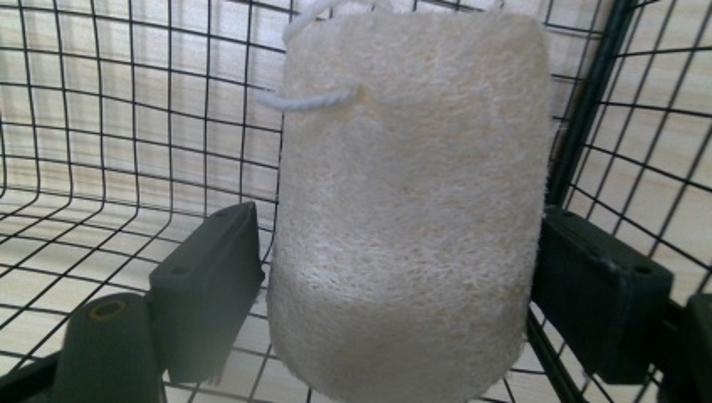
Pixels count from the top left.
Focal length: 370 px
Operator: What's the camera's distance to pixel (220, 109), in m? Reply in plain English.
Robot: The camera sees pixel (220, 109) at a depth of 0.126 meters.
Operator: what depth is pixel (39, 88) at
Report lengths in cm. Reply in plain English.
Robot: The distance between the lens and pixel (39, 88) is 12.9 centimeters.
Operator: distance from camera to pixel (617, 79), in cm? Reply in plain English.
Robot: From where the picture was taken, pixel (617, 79) is about 11.0 centimeters away.
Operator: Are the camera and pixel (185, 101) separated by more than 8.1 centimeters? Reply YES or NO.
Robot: YES
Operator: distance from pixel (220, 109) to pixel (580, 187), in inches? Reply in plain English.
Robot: The real-world distance between pixel (220, 109) and pixel (580, 187) is approximately 5.0 inches.
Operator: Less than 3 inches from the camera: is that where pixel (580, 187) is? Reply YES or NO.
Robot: NO
